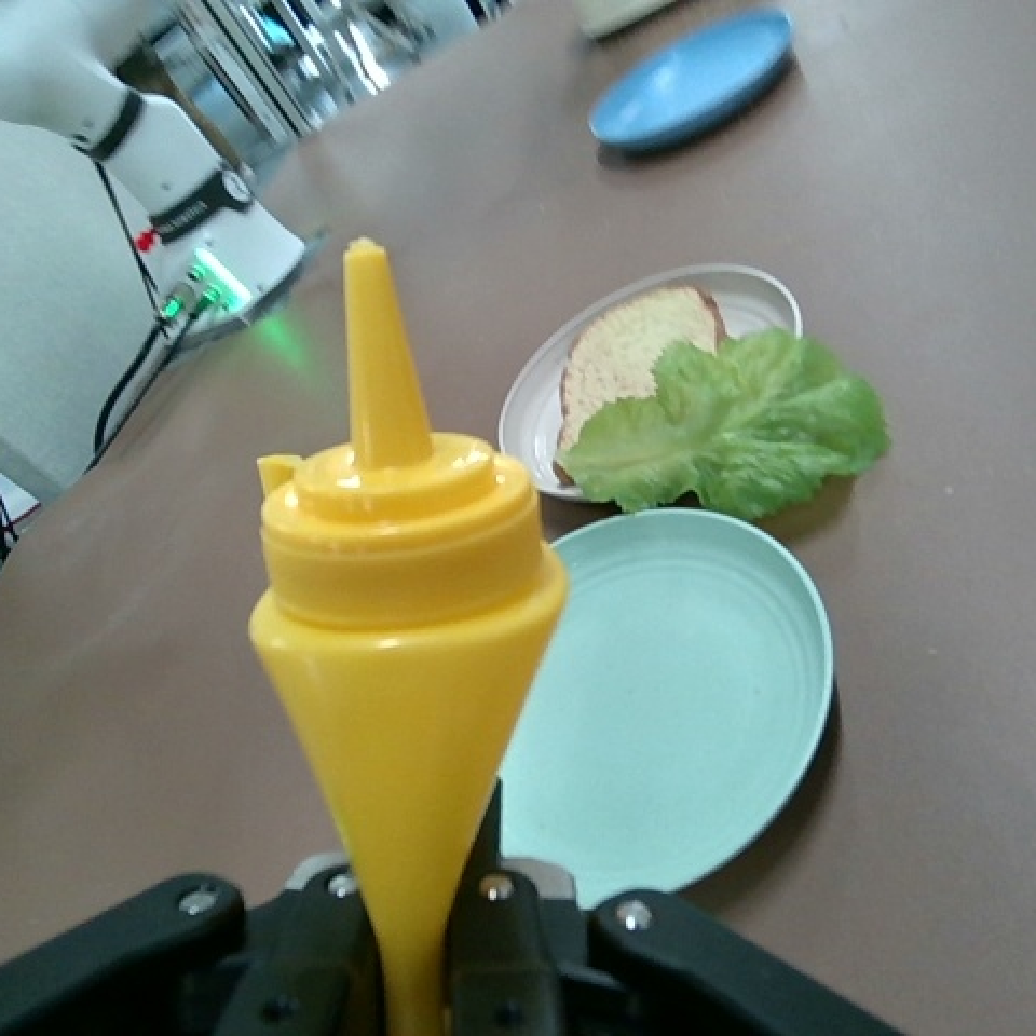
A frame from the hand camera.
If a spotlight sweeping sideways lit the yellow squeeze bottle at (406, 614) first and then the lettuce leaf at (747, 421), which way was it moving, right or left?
right
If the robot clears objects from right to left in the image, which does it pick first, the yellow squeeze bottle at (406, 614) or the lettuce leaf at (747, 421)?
the lettuce leaf
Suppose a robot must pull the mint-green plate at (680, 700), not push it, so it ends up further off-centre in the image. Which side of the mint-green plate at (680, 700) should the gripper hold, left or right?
right
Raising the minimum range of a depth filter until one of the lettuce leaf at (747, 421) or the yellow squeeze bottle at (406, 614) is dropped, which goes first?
the yellow squeeze bottle
